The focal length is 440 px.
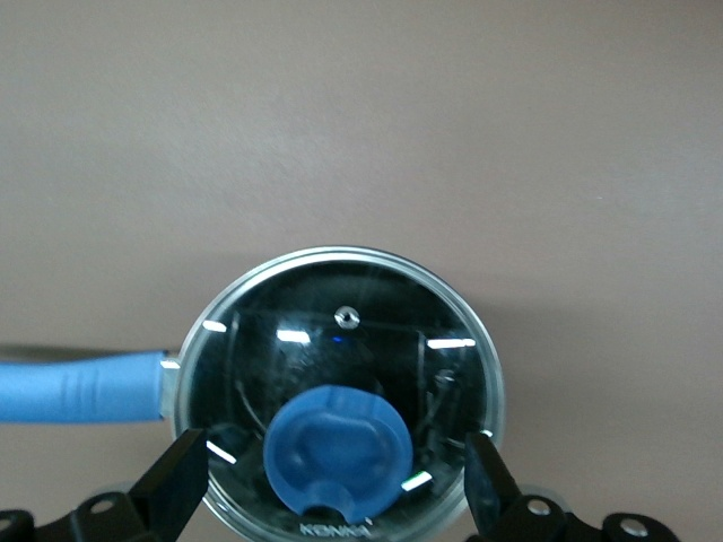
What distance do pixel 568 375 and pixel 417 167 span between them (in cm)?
19.1

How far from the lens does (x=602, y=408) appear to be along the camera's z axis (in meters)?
0.330

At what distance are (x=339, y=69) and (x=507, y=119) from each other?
0.121 m

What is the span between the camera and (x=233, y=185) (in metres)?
0.299

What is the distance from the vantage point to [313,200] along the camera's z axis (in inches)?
11.90

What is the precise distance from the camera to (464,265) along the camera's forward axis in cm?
31.2

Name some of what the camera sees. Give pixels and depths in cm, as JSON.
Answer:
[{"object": "blue knob", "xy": [336, 453], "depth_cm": 18.0}]

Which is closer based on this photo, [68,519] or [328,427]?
[68,519]

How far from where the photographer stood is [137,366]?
0.242 m

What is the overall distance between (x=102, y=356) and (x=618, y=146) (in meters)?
0.394

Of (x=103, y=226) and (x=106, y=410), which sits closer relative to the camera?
(x=106, y=410)

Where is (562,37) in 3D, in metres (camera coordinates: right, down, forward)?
(0.136, -0.164, 0.299)

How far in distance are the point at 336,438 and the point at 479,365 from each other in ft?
0.261

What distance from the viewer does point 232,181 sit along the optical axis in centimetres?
29.8

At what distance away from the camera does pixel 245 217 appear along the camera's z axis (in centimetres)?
30.1

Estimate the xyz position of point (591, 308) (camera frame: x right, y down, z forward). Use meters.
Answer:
(0.167, 0.024, 0.321)

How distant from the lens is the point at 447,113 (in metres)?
0.301
